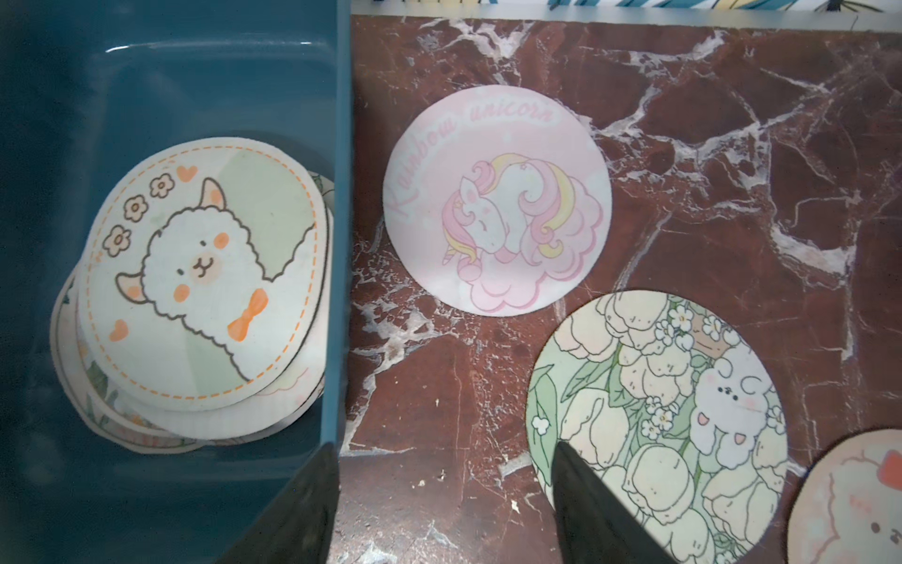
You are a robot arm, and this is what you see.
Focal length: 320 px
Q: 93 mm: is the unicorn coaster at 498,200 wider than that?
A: Yes
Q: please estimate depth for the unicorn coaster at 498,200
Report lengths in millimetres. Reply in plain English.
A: 253 mm.
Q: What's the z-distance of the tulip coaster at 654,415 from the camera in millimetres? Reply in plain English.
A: Roughly 226 mm from the viewpoint.
